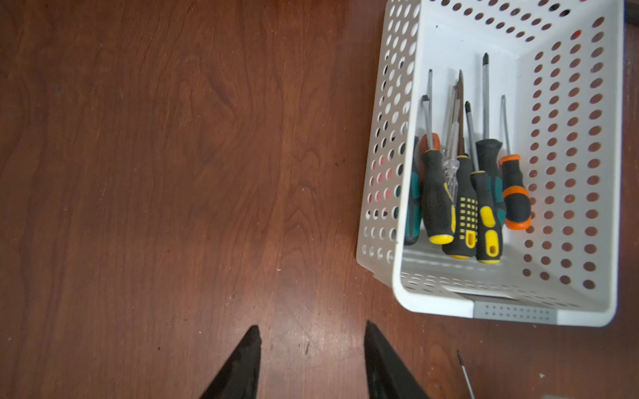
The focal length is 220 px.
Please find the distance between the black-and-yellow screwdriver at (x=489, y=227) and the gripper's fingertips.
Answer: roughly 7.9 inches
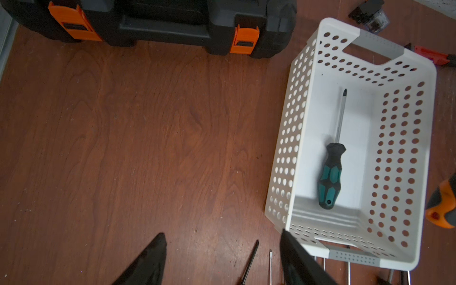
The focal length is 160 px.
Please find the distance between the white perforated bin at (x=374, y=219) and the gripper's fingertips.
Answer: roughly 13.0 inches
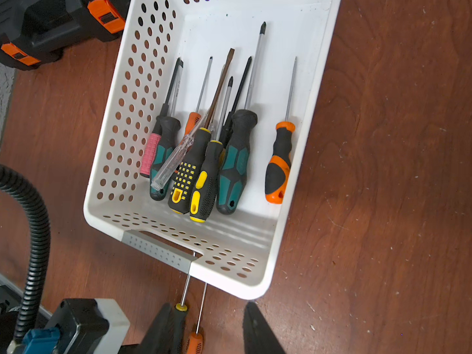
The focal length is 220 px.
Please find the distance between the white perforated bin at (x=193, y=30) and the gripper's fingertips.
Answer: roughly 13.1 inches
